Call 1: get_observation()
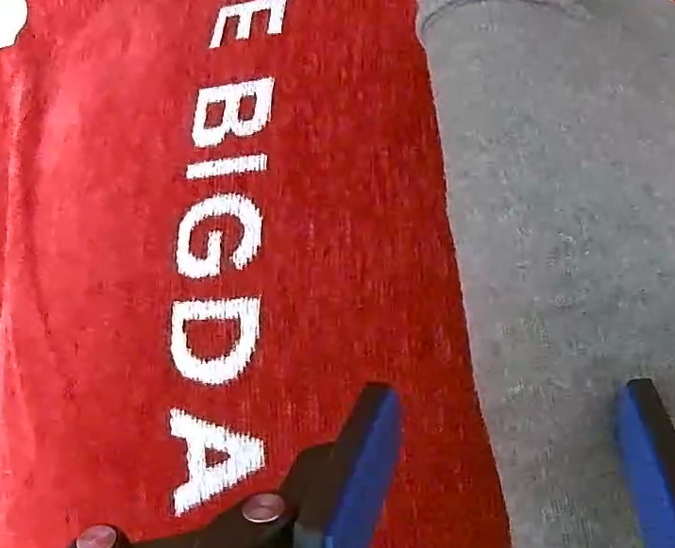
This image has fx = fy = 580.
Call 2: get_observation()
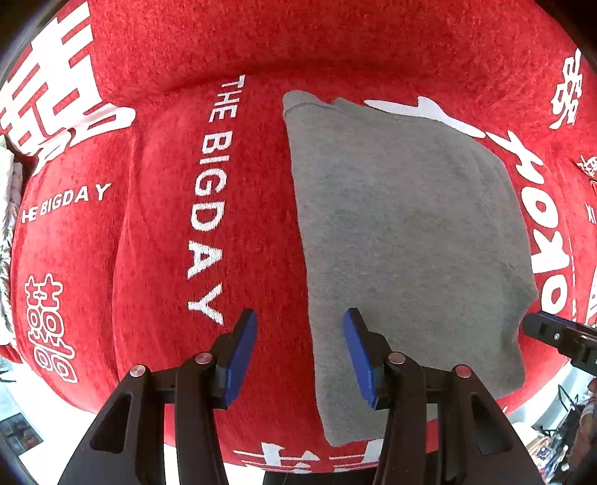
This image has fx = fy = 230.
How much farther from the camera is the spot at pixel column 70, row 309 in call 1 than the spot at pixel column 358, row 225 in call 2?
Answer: 2.7 inches.
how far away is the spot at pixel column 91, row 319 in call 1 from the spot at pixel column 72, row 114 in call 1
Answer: About 4.1 inches.
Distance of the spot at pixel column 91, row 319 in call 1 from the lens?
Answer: About 8.1 inches.
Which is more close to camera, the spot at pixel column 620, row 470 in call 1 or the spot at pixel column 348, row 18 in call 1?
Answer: The spot at pixel column 620, row 470 in call 1.
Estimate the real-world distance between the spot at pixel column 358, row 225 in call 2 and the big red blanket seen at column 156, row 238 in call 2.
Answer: About 7.3 inches.
